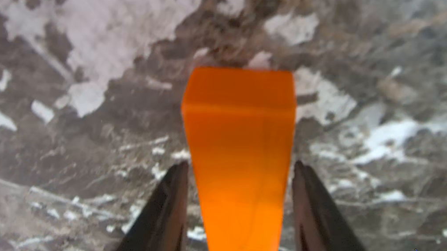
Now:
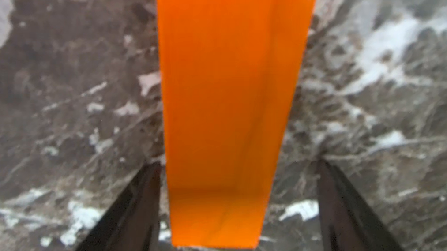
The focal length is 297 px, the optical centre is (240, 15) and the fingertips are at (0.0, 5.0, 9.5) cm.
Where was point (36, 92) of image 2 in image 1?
[116, 137]
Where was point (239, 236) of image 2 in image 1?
out of view
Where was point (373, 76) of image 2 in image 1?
[378, 154]
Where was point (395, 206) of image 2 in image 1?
[396, 242]
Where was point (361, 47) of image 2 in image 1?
[368, 135]
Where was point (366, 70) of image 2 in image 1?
[373, 150]
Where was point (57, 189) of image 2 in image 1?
[123, 197]
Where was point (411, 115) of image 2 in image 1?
[410, 182]
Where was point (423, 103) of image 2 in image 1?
[421, 175]
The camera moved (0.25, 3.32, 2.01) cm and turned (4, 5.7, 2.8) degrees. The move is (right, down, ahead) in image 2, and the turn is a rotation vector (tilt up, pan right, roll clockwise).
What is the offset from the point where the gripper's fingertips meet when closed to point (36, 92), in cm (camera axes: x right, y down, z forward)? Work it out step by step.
Same point in image 1: (116, 137)
Lens distortion: small
With the camera's turn undone = (116, 137) rotated by (-4, -5.7, -2.8) degrees = (82, 176)
Parallax in y = 176 - 92 = 84 px
Pixels from centre = 176 - 15 = 161 px
Depth = (focal length * move down - pixels from centre * move ahead) / parallax = (297 * 3.32 - 161 * 2.01) / 84 = (986.04 - 323.61) / 84 = 662.43 / 84 = 7.9 cm
Right of the camera = (x - centre x) * depth / focal length = (36 - 240) * 7.9 / 297 = -5.4 cm
Down from the camera = (y - centre y) * depth / focal length = (92 - 15) * 7.9 / 297 = 2.0 cm
From the fingertips = (right, down, depth) - fingertips = (-5.4, 2.0, 7.9) - (0.0, 5.0, 9.5) = (-5.4, -3.0, -1.6) cm
Between the fingers? no
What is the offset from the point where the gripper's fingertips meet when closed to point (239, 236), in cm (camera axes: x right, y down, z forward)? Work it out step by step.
Same point in image 1: out of view, so can't triangulate
Depth by eye ~ 9.6 cm
Right of the camera ~ 0.0 cm
Down from the camera ~ 6.7 cm
From the fingertips = (right, down, depth) - fingertips = (0.0, 6.7, 9.6) - (0.0, 5.0, 9.5) = (0.0, 1.7, 0.1) cm
Between the fingers? maybe
